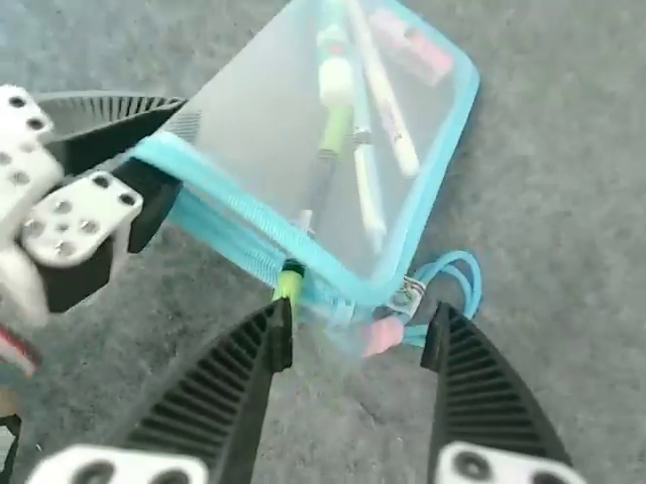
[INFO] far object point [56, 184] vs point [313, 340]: point [313, 340]
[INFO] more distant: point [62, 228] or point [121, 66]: point [121, 66]
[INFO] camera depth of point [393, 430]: 0.279m
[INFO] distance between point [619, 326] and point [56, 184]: 0.329m
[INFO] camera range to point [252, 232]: 0.222m
